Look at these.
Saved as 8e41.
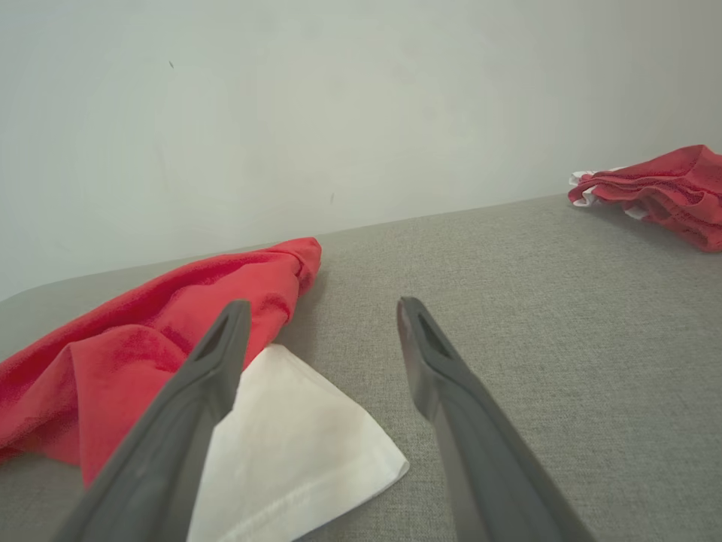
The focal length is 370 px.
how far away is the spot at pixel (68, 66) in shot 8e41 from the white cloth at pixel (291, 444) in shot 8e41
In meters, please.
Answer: Approximately 0.69 metres.
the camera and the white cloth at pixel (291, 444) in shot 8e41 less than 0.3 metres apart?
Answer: Yes.
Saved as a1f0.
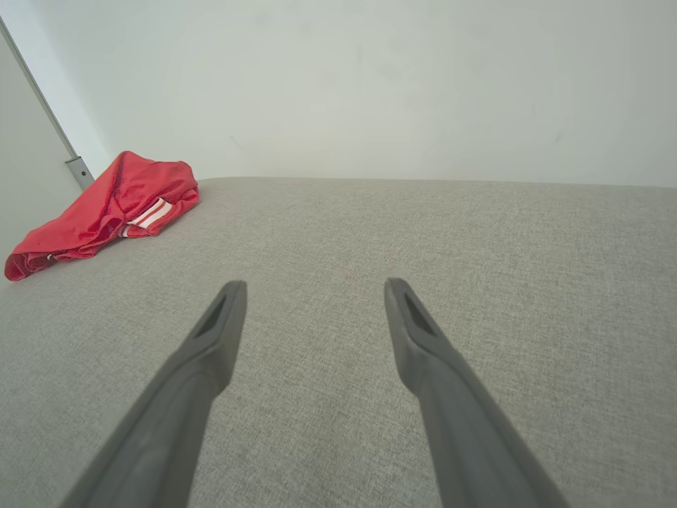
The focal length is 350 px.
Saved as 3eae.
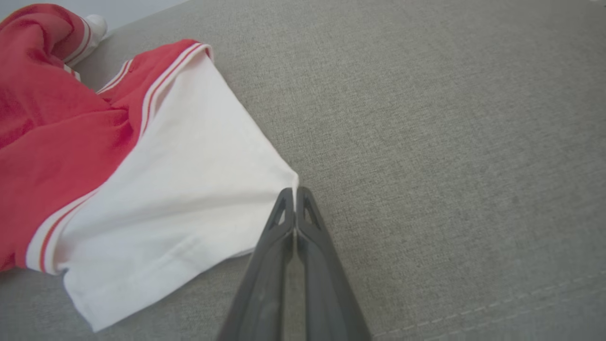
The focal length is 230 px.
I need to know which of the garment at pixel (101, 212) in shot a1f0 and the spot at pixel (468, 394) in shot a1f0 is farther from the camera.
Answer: The garment at pixel (101, 212) in shot a1f0.
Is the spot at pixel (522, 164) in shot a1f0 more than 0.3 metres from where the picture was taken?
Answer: Yes.
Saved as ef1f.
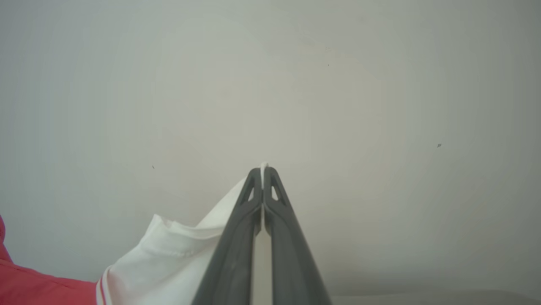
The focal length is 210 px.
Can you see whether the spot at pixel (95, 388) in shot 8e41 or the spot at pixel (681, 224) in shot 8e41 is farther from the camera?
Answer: The spot at pixel (681, 224) in shot 8e41.
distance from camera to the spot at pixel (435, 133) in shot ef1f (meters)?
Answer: Approximately 0.35 metres.
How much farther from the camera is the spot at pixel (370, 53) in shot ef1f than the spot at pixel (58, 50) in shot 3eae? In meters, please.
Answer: 0.13 metres.
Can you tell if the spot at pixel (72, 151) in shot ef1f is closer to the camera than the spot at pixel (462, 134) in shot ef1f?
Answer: No.
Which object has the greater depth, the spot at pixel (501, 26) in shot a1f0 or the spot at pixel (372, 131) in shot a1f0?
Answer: The spot at pixel (372, 131) in shot a1f0.
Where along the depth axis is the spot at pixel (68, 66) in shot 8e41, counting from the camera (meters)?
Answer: Approximately 0.55 metres.
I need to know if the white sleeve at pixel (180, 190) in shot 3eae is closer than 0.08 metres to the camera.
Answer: No.
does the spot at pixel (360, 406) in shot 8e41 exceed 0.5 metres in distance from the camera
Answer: No.
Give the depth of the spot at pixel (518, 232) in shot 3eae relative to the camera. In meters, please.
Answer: Approximately 0.10 metres.
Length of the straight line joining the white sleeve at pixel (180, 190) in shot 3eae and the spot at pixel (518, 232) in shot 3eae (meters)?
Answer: Approximately 0.17 metres.
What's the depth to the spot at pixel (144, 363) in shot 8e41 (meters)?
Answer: Approximately 0.22 metres.
